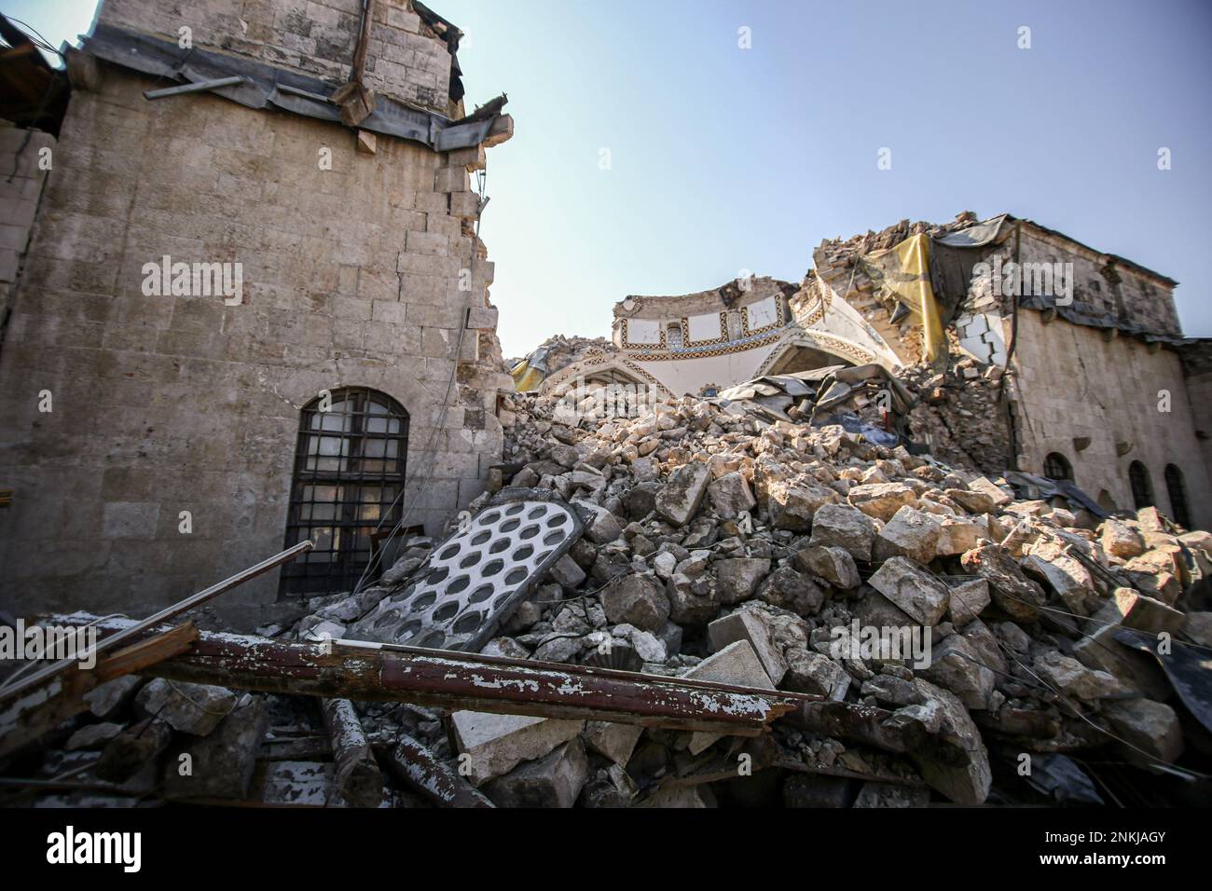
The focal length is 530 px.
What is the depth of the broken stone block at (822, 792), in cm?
266.6
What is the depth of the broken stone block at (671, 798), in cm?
262.5
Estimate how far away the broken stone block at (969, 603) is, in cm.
335.4
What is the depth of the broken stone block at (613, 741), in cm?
252.7
